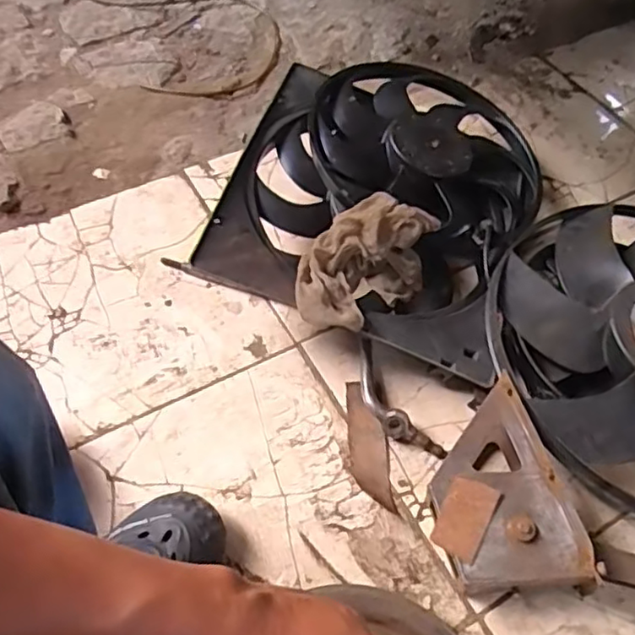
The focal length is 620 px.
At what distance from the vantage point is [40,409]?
389 millimetres

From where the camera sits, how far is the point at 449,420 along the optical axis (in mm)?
801

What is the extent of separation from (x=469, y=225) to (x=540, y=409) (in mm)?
321

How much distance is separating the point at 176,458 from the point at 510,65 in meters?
0.980

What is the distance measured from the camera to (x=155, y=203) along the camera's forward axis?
973 mm

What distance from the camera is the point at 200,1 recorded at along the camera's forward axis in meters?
1.266

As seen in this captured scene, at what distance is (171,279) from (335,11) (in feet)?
2.320

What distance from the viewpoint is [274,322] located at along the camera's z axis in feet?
2.878

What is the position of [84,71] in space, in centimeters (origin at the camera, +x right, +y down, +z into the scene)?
(-43.2, -45.6, 114.1)

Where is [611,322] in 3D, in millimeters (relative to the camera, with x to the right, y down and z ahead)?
(372, 6, 780)

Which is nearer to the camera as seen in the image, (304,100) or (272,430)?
(272,430)

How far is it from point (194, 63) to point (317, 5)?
0.291 meters

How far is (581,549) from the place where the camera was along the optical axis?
648 mm

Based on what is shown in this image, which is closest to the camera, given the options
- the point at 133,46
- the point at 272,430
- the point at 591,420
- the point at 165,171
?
the point at 591,420

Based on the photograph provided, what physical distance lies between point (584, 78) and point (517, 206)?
418 mm

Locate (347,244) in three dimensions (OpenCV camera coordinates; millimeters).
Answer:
(40, -97, 815)

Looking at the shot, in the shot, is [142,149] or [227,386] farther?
[142,149]

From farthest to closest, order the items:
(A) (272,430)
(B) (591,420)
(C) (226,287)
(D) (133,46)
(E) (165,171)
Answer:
(D) (133,46) → (E) (165,171) → (C) (226,287) → (A) (272,430) → (B) (591,420)

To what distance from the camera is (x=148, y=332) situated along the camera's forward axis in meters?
0.848

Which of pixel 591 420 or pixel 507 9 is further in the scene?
pixel 507 9

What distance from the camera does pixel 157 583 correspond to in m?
0.317

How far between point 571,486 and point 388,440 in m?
0.232

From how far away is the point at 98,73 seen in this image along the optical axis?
113.6 centimetres
